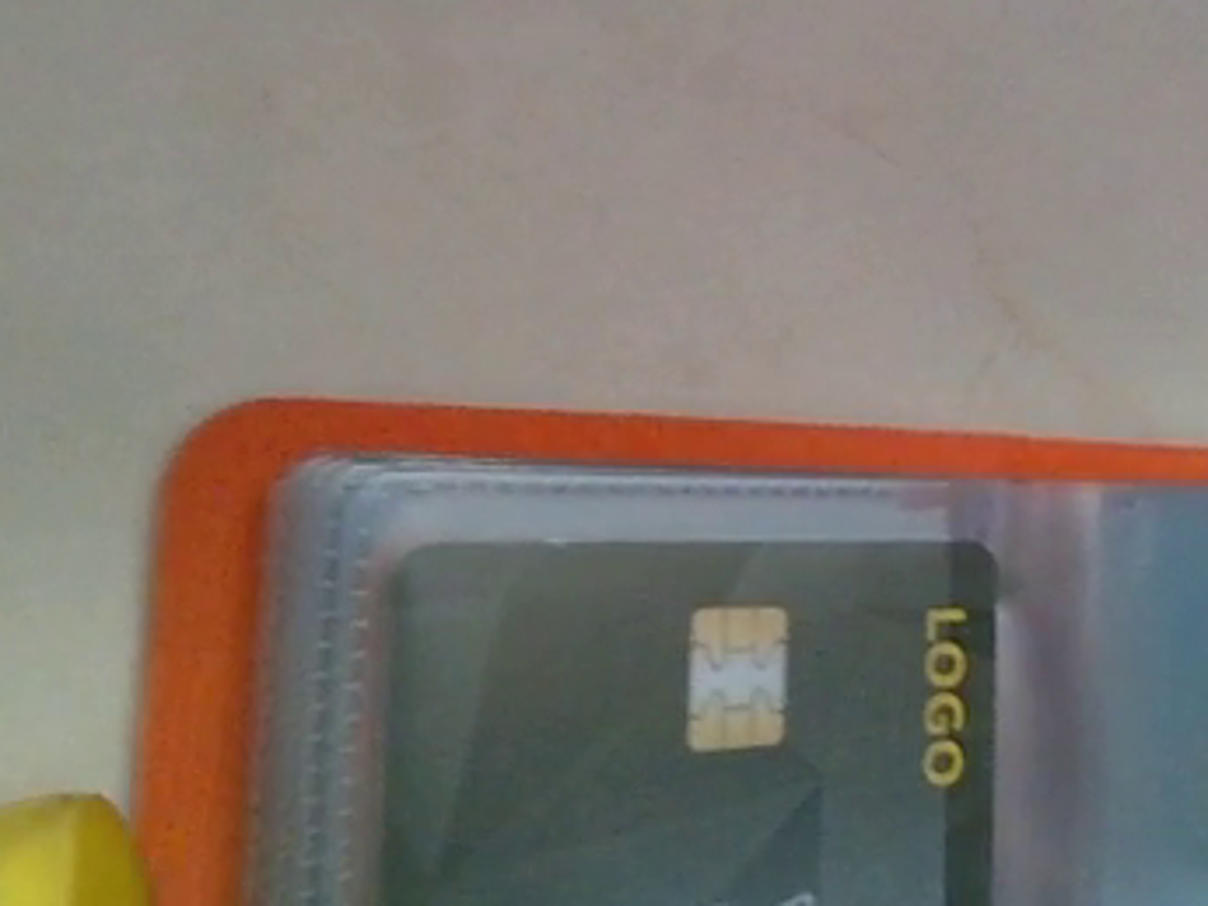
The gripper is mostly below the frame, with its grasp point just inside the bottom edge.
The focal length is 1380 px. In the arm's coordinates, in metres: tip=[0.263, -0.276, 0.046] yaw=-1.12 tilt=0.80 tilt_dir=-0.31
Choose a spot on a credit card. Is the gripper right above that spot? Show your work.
Credit card: pixel (688, 827)
Where the gripper would land: (701, 816)
Offset right in the image: about 0.000 m
Offset up in the image: about -0.001 m
Image right, in the arm's axes = (cos(yaw), sin(yaw)) = (cos(-1.12), sin(-1.12)) = (0.436, -0.900)
Image up, in the arm's axes = (-sin(yaw), cos(yaw)) = (0.900, 0.436)
Move = offset right * image right + offset up * image up = 0.000 * (0.436, -0.900) + (-0.001) * (0.900, 0.436) = (-0.001, 0.000) m
Target = tip + move = (0.263, -0.276) + (-0.001, 0.000) = (0.262, -0.276) m
Distance to move = sqrt((-0.001)^2 + 0.000^2) = 0.001 m
Lined up (within 0.02 m)? 0.001 < 0.02, so yes
